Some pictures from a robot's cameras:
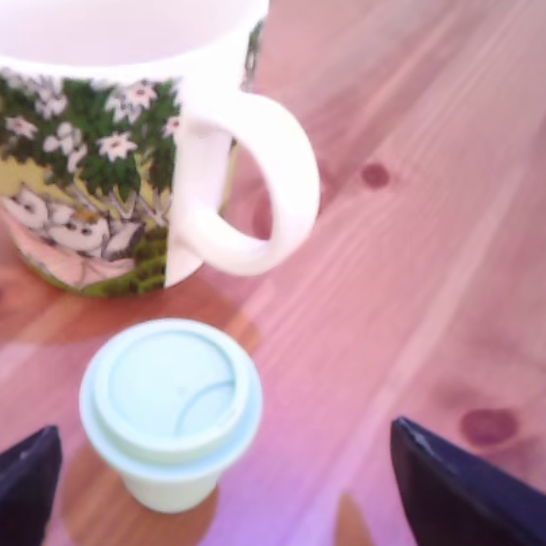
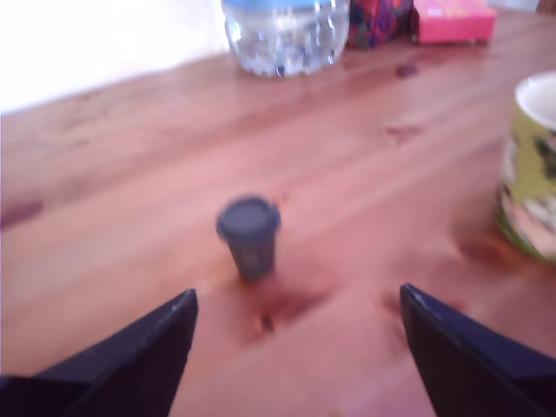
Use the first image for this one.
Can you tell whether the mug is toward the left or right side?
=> left
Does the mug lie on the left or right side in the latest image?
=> right
